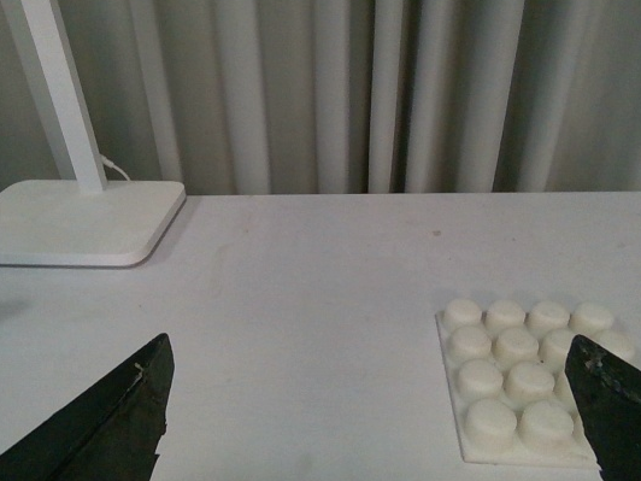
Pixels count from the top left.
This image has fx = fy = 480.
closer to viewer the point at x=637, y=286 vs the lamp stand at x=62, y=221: the point at x=637, y=286
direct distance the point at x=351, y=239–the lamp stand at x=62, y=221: 11.5 inches
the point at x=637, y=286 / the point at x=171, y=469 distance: 15.6 inches
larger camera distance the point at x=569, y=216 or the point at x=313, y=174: the point at x=313, y=174
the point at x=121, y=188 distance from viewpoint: 21.3 inches
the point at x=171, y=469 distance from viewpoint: 10.6 inches
